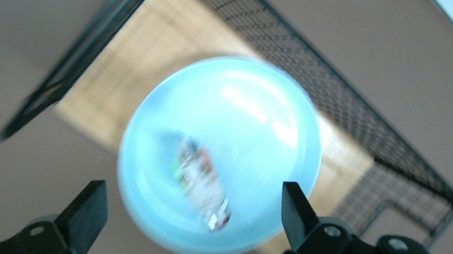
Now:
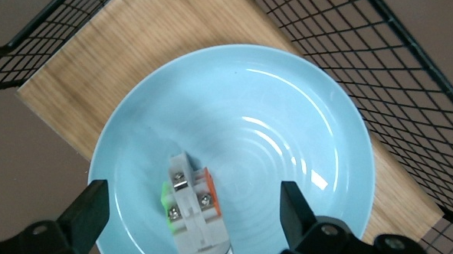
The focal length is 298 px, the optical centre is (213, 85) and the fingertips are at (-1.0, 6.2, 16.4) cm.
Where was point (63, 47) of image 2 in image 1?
[88, 69]
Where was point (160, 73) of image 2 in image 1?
[164, 84]
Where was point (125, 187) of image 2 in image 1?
[146, 166]
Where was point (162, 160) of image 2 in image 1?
[171, 144]
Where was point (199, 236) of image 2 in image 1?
[203, 193]
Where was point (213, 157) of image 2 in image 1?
[208, 137]
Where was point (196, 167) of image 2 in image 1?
[196, 147]
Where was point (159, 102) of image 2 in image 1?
[165, 104]
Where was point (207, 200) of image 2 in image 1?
[206, 169]
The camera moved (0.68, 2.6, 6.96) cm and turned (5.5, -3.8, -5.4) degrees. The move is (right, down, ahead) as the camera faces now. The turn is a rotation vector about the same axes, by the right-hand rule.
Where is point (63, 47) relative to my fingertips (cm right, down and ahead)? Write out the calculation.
In image 1: (88, 69)
Lens distortion: small
With the camera's turn undone = (88, 69) rotated by (-5.5, 3.8, 5.4) degrees = (112, 87)
Disparity in x = 112 − 63 = 49 px
Pixels from centre = 112 − 213 = -101 px
Depth = (focal length × move right − pixels from centre × move ahead) ÷ disparity = (298 × 0.68 − (-101) × 6.96) ÷ 49 = (202.64 − (-702.96)) ÷ 49 = 905.6 ÷ 49 = 18.5 cm
Right of the camera = (x − centre x) × depth ÷ focal length = (63 − 213) × 18.5 ÷ 298 = -9.3 cm
Down from the camera = (y − centre y) × depth ÷ focal length = (47 − 85) × 18.5 ÷ 298 = -2.4 cm
Offset = (right, down, depth) − fingertips = (-9.3, -2.4, 18.5) − (-1.0, 6.2, 16.4) = (-8.3, -8.6, 2.1) cm
If I closed now, would that point be between the fingertips? no
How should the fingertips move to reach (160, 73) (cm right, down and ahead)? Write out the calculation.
In image 1: (164, 84)
Lens distortion: small
With the camera's turn undone = (164, 84) rotated by (-5.5, 3.8, 5.4) degrees = (183, 109)
Disparity in y = 109 − 73 = 36 px
Pixels from centre = 109 − 85 = 24 px
Depth = (focal length × move down − pixels from centre × move ahead) ÷ disparity = (298 × 2.6 − 24 × 6.96) ÷ 36 = (774.8 − 167.04) ÷ 36 = 607.76 ÷ 36 = 16.9 cm
Right of the camera = (x − centre x) × depth ÷ focal length = (160 − 213) × 16.9 ÷ 298 = -3.0 cm
Down from the camera = (y − centre y) × depth ÷ focal length = (73 − 85) × 16.9 ÷ 298 = -0.7 cm
Offset = (right, down, depth) − fingertips = (-3.0, -0.7, 16.9) − (-1.0, 6.2, 16.4) = (-2.0, -6.9, 0.5) cm
If I closed now, would that point be between the fingertips? no
